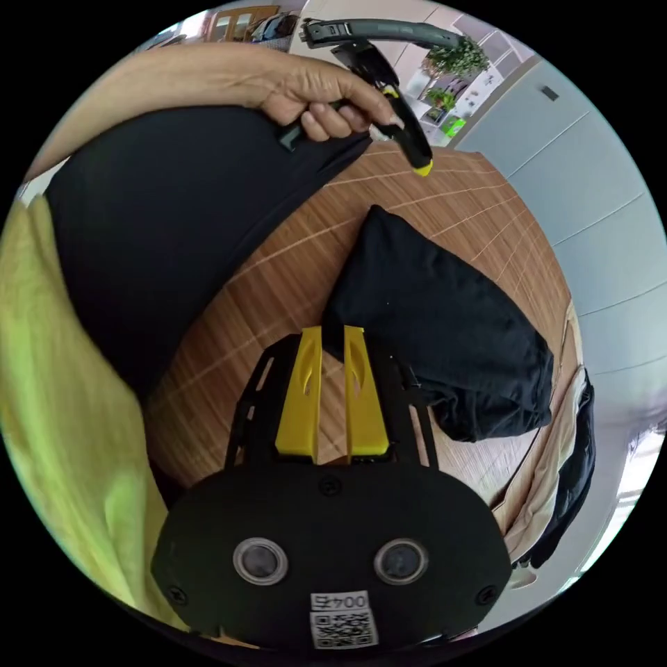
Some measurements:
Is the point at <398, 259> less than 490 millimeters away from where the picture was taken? Yes
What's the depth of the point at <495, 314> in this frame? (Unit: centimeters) Looks like 24.9 centimeters.
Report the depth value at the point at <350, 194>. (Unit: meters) It's about 0.232 meters away.
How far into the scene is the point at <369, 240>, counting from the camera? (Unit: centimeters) It's roughly 21.2 centimeters from the lens.
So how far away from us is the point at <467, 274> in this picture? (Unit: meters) Close to 0.245 meters.
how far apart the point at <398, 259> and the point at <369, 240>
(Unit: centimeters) Somewhere around 4.2 centimeters.
